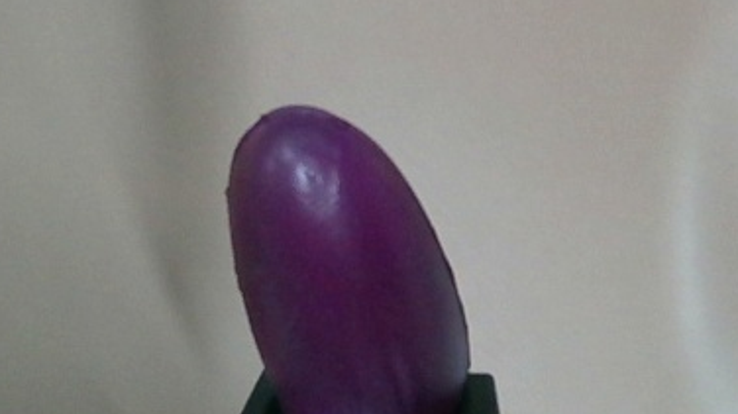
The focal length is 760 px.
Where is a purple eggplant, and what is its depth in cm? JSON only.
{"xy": [342, 267], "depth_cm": 12.1}
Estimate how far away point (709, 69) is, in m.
0.440
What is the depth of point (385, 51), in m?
0.394
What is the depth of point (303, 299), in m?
0.123
